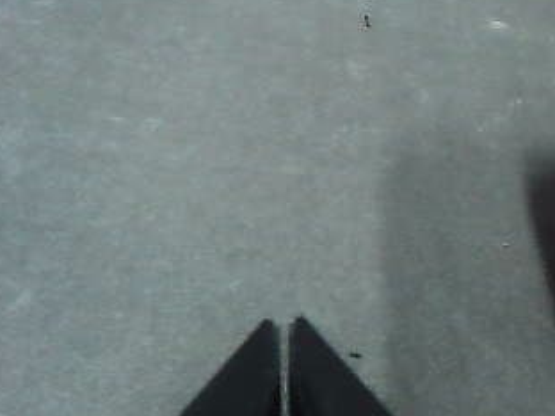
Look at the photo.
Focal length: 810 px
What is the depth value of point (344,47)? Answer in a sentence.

From where the picture was taken, point (344,47) is about 17 inches away.

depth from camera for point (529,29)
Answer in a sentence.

Measured from the camera, point (529,29) is 19 inches away.

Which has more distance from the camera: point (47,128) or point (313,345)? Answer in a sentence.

Between point (47,128) and point (313,345), the one that lies farther from the camera is point (47,128).

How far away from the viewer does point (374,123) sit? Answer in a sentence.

The estimated depth of point (374,123) from the camera is 15 inches.

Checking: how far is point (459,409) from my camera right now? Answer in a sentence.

The distance between the lens and point (459,409) is 10 inches.

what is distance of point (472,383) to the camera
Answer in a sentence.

Point (472,383) lies at roughly 11 inches from the camera.

